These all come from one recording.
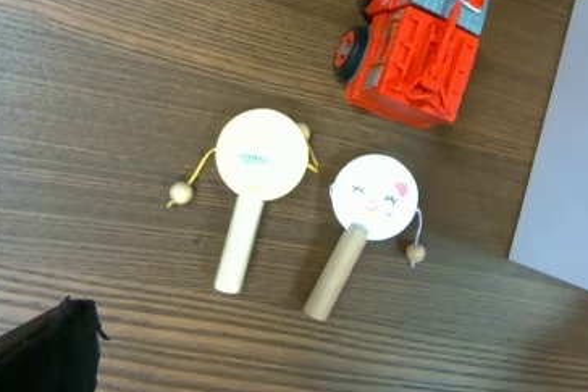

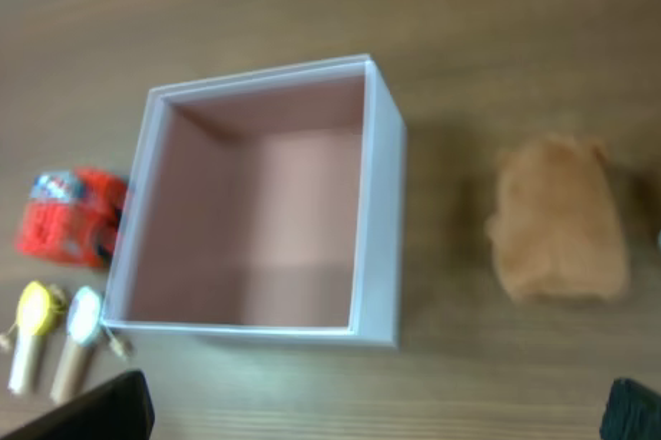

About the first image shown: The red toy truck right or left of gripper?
Right

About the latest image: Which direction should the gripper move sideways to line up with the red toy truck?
Left

